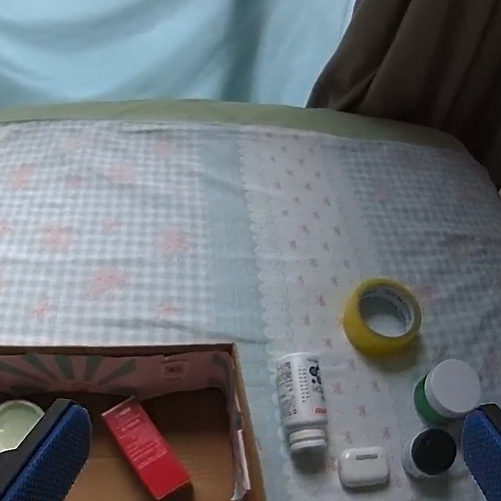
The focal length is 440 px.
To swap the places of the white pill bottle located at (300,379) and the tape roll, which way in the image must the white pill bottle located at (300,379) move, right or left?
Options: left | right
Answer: right
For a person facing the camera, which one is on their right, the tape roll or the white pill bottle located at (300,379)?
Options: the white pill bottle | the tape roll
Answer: the white pill bottle
